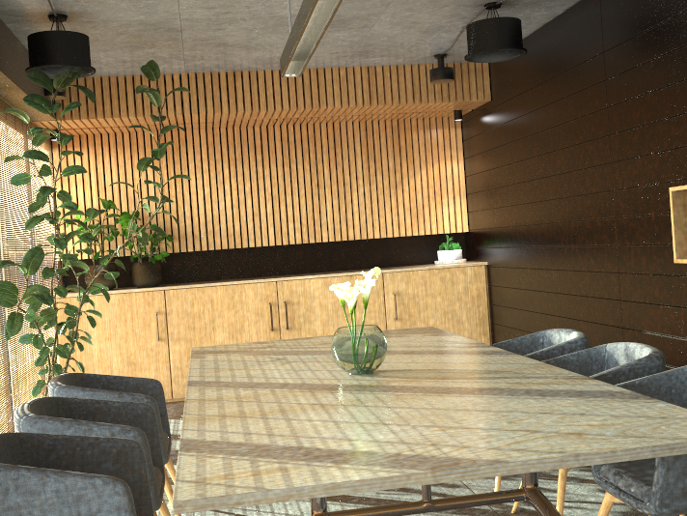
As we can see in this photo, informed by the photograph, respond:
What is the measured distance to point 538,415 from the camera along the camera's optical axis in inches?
125

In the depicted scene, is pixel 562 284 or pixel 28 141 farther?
pixel 28 141

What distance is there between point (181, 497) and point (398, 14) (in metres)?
5.57

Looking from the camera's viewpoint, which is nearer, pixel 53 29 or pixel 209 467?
pixel 209 467

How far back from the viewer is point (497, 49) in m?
6.84

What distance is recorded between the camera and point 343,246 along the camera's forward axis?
34.6ft

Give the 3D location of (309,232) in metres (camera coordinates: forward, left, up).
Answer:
(10.27, 0.41, 0.31)

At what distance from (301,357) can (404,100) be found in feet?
15.4

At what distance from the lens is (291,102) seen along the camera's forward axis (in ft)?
29.8

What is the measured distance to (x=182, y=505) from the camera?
2.40 metres

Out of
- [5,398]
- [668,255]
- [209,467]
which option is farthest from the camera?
[5,398]

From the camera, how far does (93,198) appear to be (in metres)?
9.86

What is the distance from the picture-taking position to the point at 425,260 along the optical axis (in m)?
10.7

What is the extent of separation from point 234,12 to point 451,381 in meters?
3.95

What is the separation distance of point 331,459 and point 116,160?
25.7 feet

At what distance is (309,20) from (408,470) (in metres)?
3.06

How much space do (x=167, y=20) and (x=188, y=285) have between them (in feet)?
11.1

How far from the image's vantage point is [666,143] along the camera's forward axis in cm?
601

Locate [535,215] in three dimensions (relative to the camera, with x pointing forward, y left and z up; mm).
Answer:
(8435, -1897, 424)

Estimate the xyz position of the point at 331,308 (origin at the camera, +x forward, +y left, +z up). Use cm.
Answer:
(970, 14, -57)

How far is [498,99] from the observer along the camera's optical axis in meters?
9.23

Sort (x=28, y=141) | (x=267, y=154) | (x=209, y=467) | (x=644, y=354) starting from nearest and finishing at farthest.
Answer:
(x=209, y=467), (x=644, y=354), (x=28, y=141), (x=267, y=154)

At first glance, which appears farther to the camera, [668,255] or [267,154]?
[267,154]
